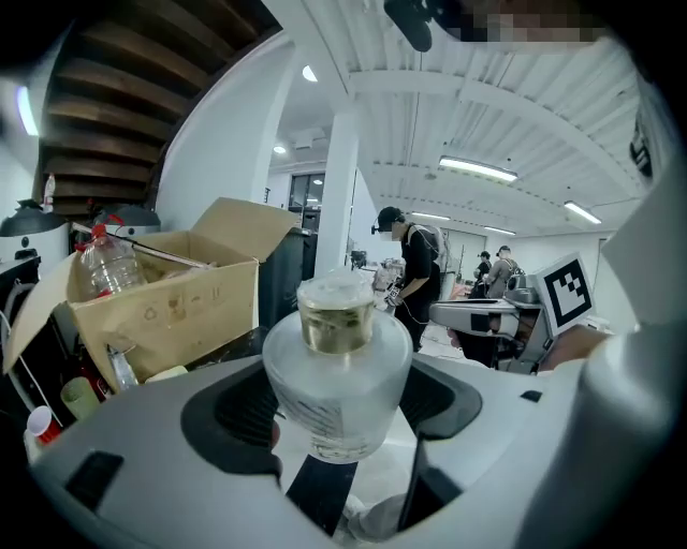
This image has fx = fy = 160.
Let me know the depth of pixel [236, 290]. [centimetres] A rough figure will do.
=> The depth of pixel [236, 290] is 46 cm.
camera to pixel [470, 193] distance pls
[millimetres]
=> Seen from the camera, pixel [470, 193] lies at a depth of 3067 mm.
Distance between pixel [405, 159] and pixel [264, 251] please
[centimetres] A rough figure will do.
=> The direct distance between pixel [405, 159] and pixel [264, 251] works out to 310 cm.
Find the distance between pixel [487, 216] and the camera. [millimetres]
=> The z-distance from the camera to pixel [487, 216] is 3890 mm.
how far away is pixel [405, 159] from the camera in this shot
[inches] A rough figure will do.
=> The distance between the lens and pixel [405, 159] is 97 in.
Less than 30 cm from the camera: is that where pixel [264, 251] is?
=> no
